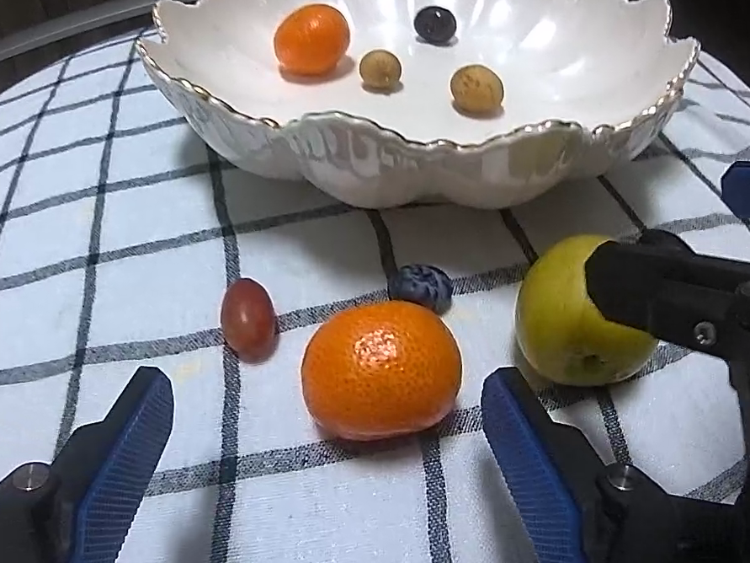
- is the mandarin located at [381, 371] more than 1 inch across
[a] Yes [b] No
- [a] Yes
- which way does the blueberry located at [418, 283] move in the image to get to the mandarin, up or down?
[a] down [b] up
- [a] down
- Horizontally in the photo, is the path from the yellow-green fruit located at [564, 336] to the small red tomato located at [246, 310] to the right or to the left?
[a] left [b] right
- [a] left
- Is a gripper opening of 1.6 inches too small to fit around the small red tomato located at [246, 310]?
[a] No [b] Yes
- [a] No
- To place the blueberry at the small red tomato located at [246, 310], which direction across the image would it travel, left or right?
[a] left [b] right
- [a] left
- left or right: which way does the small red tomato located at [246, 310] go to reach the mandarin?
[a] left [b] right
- [b] right
